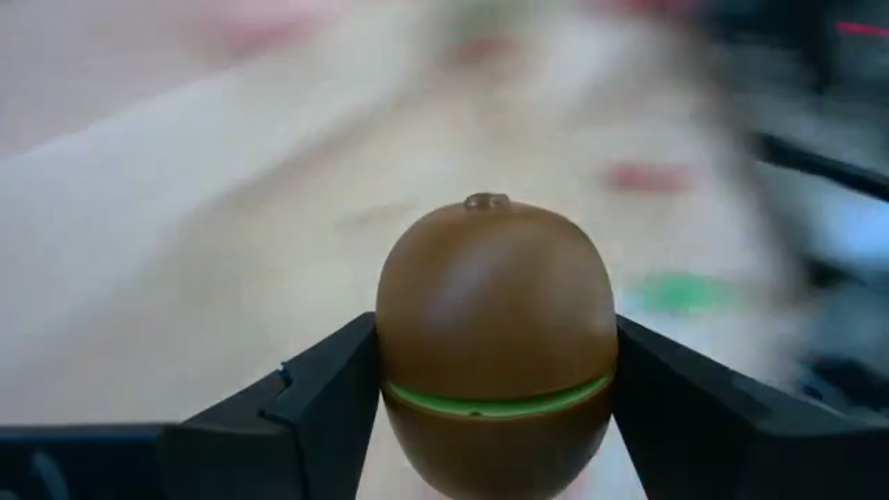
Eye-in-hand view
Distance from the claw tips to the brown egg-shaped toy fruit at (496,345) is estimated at 3.1 cm.
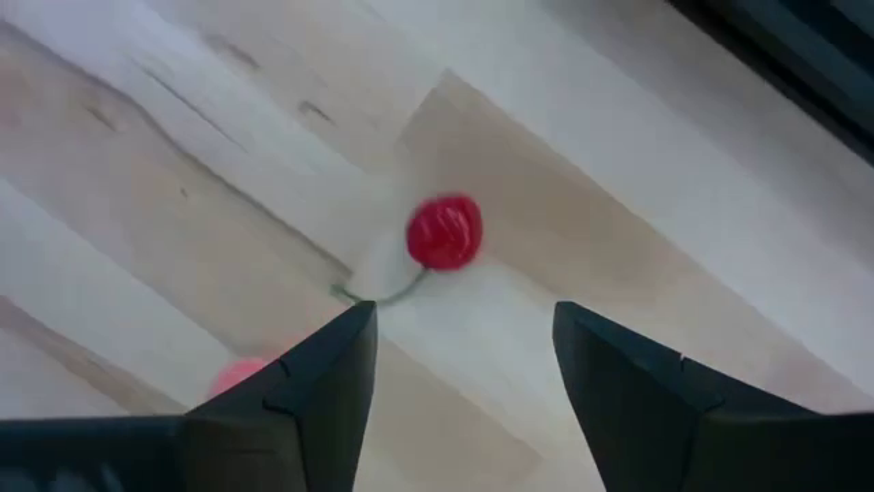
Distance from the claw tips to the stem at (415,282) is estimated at 5.3 cm.
